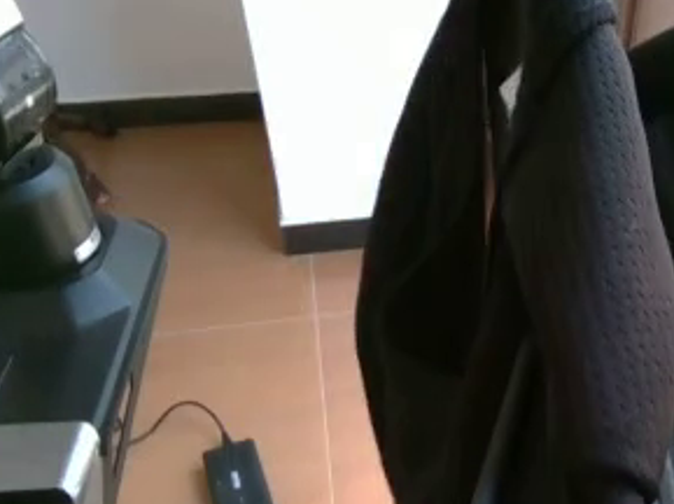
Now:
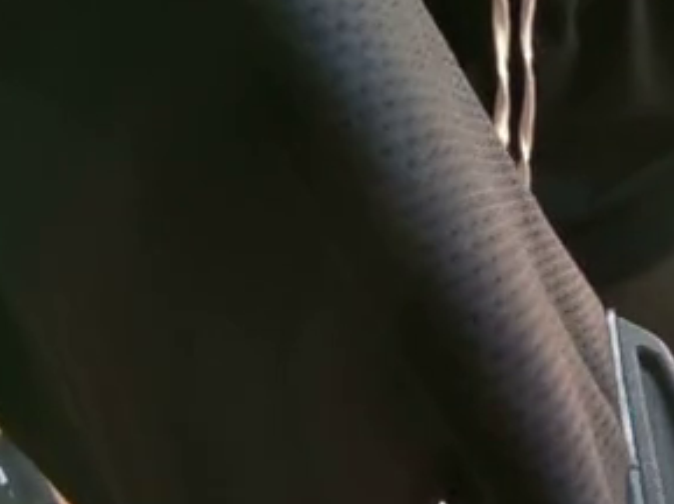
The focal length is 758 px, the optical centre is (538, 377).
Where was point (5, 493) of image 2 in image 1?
[237, 497]
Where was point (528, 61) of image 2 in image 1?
out of view
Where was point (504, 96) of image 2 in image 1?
out of view
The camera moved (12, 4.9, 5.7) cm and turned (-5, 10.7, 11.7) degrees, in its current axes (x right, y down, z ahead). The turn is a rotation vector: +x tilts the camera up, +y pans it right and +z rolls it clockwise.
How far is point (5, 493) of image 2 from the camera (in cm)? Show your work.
Match in image 1: (237, 497)
Lens distortion: too large to triangulate
Depth by eye ~ 123.8 cm
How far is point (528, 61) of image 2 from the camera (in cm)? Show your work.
Match in image 1: out of view, so can't triangulate
Depth by eye ~ 44.9 cm
